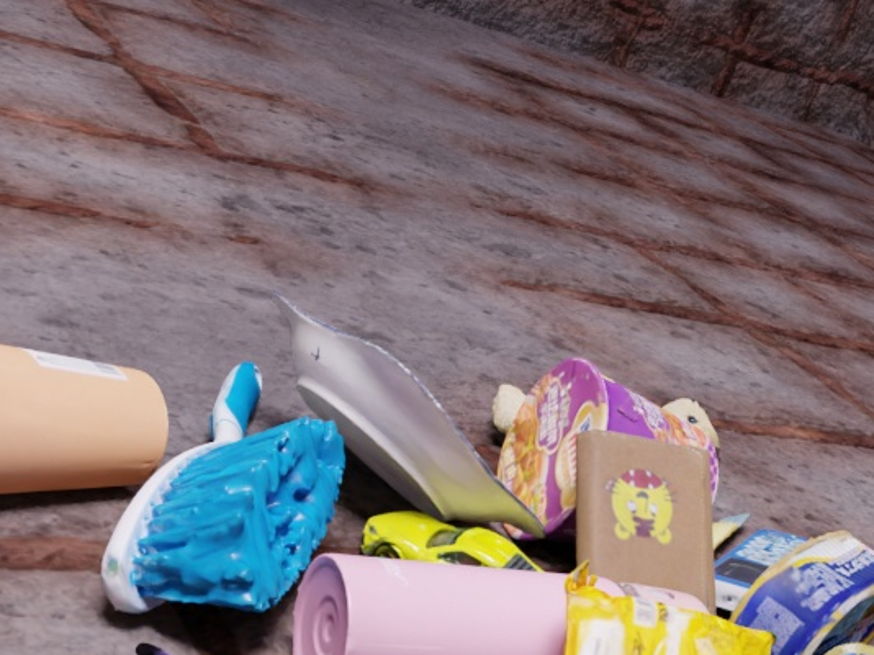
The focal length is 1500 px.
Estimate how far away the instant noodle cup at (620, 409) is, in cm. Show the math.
Endpoints: (499, 449), (718, 448)
True span: about 13.0 cm
Apparent span = sqrt((718 - 499)^2 + (449 - 448)^2) = 219 px
Distance from the camera = focal length * true span / apparent span = 1500 * 13.0 / 219 = 89.0 cm
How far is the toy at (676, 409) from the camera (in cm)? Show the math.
Endpoints: (490, 407), (709, 418)
True span: about 14.5 cm
Apparent span = sqrt((709 - 490)^2 + (418 - 407)^2) = 219 px
Distance from the camera = focal length * true span / apparent span = 1500 * 14.5 / 219 = 99.3 cm
